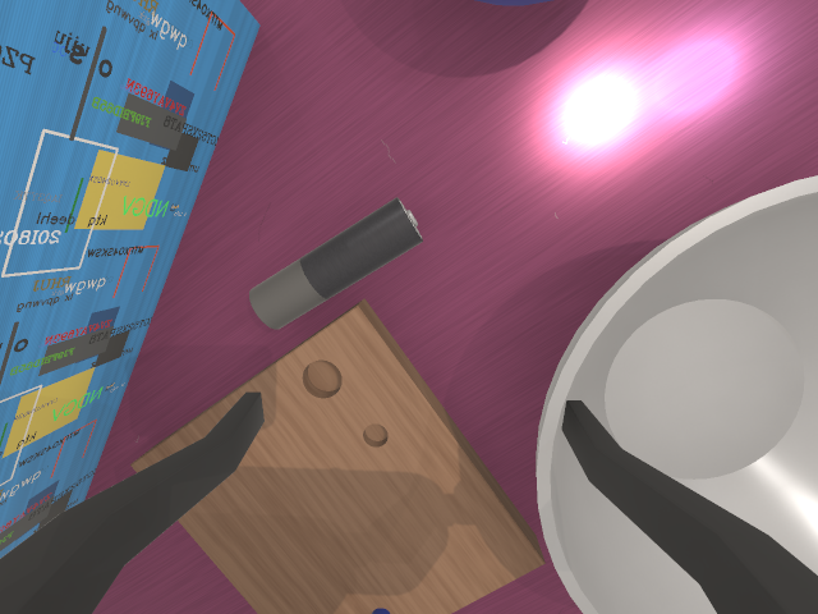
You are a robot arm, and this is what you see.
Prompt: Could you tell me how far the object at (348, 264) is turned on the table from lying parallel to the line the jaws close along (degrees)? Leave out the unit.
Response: 32

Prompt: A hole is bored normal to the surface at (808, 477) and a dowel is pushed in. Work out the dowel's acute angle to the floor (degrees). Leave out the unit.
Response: 42

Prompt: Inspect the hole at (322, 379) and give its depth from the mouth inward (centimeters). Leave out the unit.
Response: 0.7

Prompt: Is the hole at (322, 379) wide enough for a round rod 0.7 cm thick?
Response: Yes.

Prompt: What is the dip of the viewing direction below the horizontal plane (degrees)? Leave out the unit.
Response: 79

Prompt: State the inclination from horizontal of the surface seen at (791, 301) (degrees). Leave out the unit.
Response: 45

